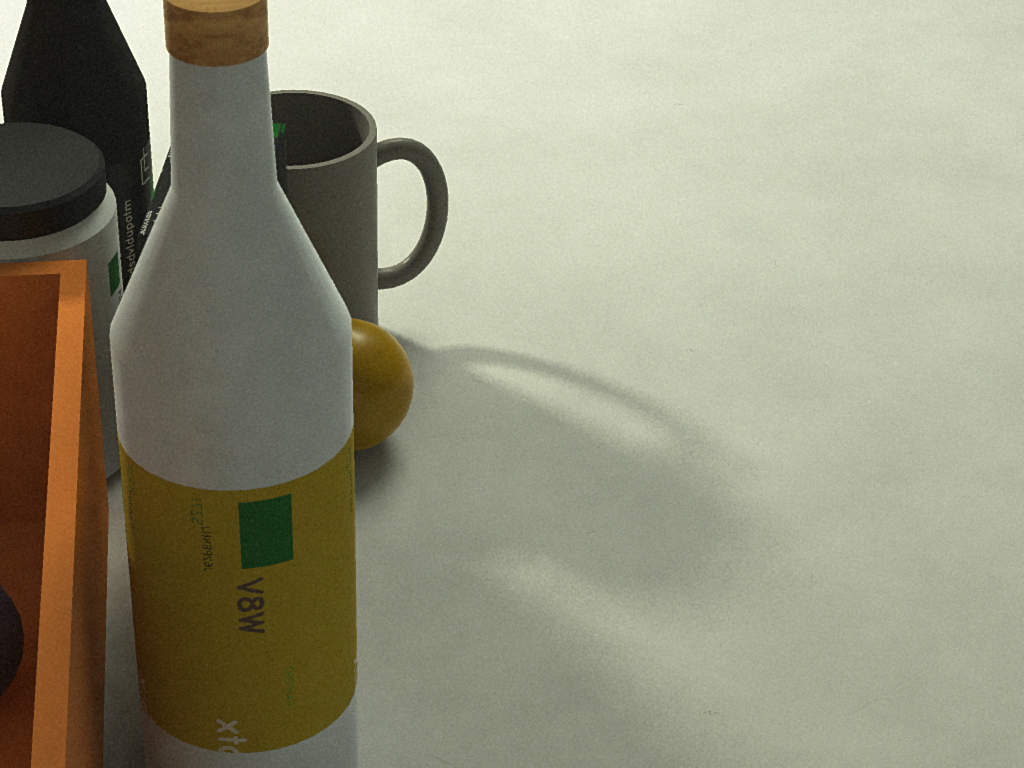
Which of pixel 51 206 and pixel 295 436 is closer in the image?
pixel 295 436

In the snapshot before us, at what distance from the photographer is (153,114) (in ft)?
4.10

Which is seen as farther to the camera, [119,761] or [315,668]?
[119,761]

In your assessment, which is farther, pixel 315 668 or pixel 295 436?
pixel 315 668

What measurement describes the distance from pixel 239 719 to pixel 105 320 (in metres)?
0.22

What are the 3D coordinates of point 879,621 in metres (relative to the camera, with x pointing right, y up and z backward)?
(0.144, -0.093, -0.913)

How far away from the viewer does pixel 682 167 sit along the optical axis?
121.7 centimetres

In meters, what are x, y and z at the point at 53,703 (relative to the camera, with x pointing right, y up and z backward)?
(-0.135, -0.094, -0.684)

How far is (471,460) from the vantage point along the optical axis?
3.264ft

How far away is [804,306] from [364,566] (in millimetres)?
285

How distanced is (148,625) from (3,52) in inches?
24.50

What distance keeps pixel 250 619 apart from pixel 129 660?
0.480ft

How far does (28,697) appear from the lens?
85.9cm

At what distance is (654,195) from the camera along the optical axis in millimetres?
1191

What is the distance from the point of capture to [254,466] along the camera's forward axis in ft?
2.36

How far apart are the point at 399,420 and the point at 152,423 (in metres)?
0.27

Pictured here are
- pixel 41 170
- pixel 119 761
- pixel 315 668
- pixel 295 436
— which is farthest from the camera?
pixel 41 170

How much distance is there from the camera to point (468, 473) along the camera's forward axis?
98.7cm

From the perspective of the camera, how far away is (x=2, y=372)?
905 mm

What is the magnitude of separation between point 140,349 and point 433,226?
362mm

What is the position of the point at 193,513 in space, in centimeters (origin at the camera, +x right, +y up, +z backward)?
(-10.0, -4.1, -72.9)

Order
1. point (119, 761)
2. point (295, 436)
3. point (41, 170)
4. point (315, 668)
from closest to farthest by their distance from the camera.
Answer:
1. point (295, 436)
2. point (315, 668)
3. point (119, 761)
4. point (41, 170)

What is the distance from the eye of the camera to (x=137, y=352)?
2.330ft
